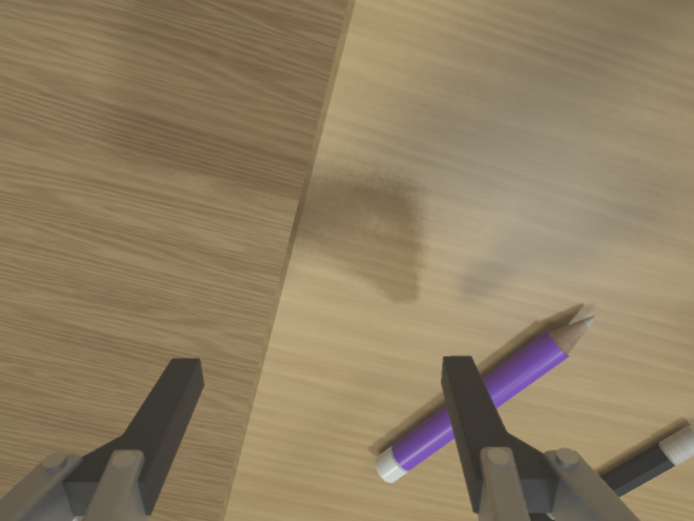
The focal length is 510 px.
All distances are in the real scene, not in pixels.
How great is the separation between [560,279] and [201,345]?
1.01m

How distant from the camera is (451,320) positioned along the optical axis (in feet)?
0.59

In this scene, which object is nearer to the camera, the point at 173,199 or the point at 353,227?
the point at 353,227

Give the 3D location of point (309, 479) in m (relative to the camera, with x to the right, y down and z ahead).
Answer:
(-0.016, 0.092, 0.213)

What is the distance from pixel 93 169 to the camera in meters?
0.94

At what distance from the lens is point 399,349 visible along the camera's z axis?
0.19m

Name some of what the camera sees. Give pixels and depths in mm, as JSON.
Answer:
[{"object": "marker", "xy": [499, 389], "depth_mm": 180}, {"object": "pencil", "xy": [636, 471], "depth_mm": 200}]

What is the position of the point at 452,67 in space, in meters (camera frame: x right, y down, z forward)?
(0.031, -0.056, 0.146)

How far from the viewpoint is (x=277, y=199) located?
0.96m

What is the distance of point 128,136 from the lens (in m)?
0.91

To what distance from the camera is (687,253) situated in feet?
0.55

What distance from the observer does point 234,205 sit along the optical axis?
3.157 ft

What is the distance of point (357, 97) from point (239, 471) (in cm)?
15.7

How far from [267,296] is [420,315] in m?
0.89

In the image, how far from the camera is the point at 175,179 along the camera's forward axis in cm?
94.3

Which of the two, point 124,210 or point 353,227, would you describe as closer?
point 353,227

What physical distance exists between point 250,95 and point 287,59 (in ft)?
0.29
